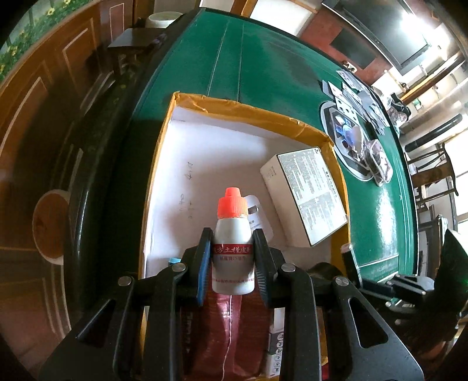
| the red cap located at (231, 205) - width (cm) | 1.9 |
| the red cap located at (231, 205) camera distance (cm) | 11.4 |
